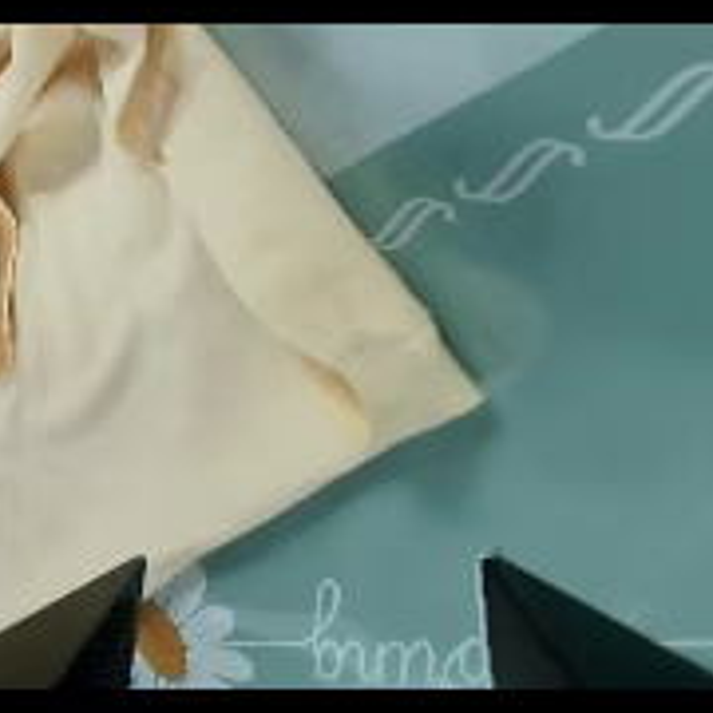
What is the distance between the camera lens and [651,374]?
0.216 meters

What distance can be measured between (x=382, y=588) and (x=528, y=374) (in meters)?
0.098

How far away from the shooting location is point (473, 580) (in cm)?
26.8

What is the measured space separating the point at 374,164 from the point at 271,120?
36 millimetres

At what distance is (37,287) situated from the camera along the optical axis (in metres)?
0.348

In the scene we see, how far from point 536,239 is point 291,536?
5.66 inches

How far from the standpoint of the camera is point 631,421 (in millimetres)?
222

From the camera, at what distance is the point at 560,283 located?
223mm

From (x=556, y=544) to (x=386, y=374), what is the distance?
6.5cm

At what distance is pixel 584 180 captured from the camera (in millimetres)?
211

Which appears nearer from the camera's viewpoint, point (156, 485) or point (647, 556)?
point (647, 556)

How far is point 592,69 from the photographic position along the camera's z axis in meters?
0.203

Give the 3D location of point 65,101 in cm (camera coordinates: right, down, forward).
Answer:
(-9.9, -8.7, 31.1)

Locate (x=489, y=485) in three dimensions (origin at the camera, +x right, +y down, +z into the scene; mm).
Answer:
(37, 36, 254)

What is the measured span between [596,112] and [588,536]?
0.350ft

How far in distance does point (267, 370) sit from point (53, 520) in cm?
16.0

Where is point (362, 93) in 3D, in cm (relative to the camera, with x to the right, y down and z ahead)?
(0.1, -6.8, 23.9)

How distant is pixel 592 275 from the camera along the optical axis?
218mm

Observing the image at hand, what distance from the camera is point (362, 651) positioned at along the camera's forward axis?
0.307 meters

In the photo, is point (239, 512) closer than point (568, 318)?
No
